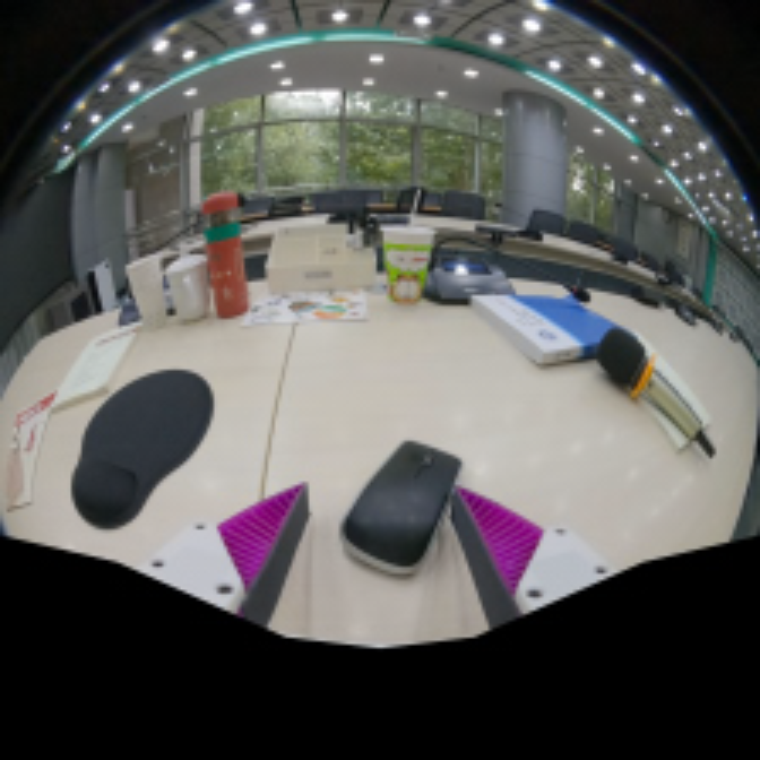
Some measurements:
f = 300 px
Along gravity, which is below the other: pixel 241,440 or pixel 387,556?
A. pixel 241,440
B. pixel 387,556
A. pixel 241,440
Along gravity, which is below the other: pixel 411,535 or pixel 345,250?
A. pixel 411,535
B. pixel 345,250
A. pixel 411,535
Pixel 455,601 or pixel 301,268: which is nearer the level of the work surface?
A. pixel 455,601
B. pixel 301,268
A. pixel 455,601
